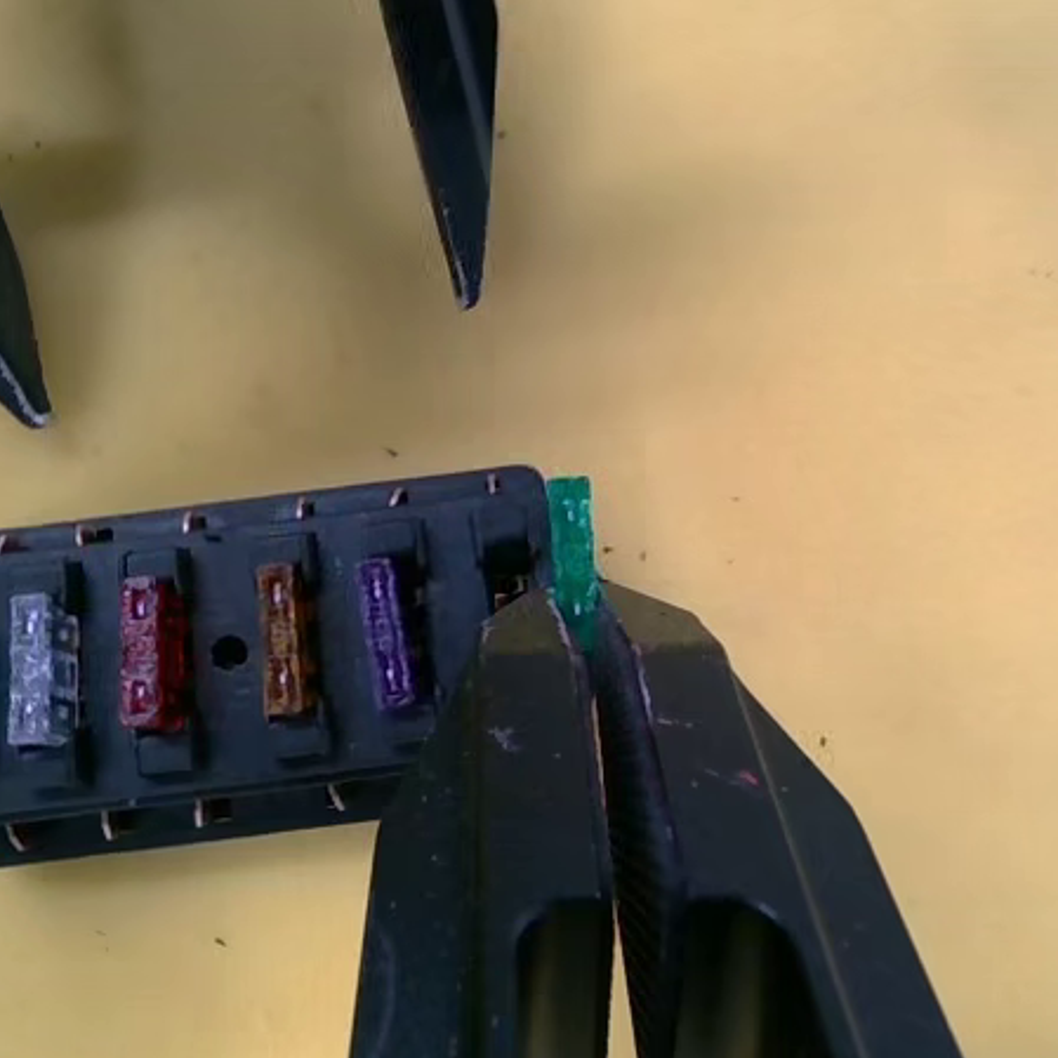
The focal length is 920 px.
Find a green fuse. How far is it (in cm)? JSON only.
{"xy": [576, 578], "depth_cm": 9.6}
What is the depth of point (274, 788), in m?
0.13
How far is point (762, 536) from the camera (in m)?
0.15
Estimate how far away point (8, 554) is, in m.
0.13
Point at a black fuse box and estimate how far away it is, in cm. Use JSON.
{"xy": [182, 693], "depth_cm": 12.3}
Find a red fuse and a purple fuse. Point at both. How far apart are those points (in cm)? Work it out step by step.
Red fuse: pixel (156, 642), depth: about 12.0 cm
Purple fuse: pixel (392, 653), depth: about 12.2 cm
Gap across the image: about 3.1 cm
Depth gap = 12.2 - 12.0 = 0.2 cm
Total distance = sqrt(gap across the image^2 + depth gap^2) = sqrt(3.1^2 + 0.2^2) = 3.1 cm
